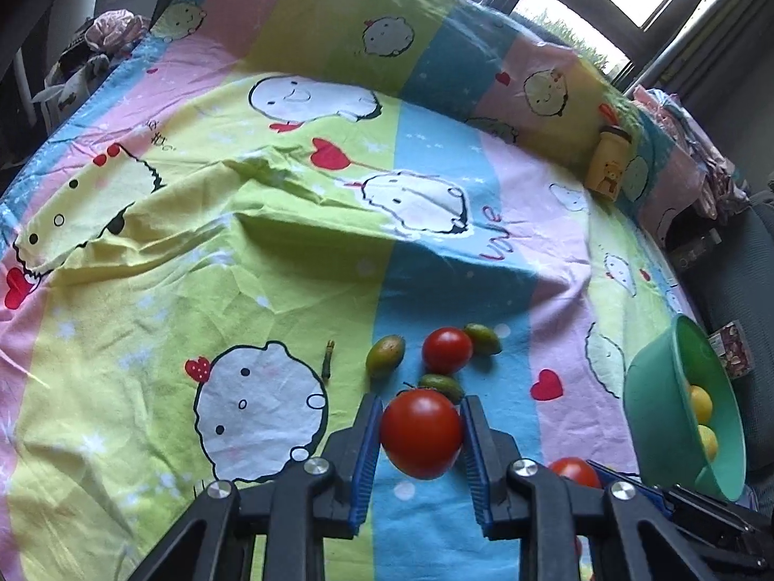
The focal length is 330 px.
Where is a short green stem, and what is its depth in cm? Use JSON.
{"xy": [327, 359], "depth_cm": 17.8}
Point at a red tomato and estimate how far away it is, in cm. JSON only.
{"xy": [422, 434], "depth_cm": 10.5}
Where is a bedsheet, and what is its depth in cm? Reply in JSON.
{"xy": [157, 315], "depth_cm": 13.3}
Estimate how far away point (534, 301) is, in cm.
25.5
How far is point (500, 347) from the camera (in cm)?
22.3
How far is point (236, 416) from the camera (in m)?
0.134
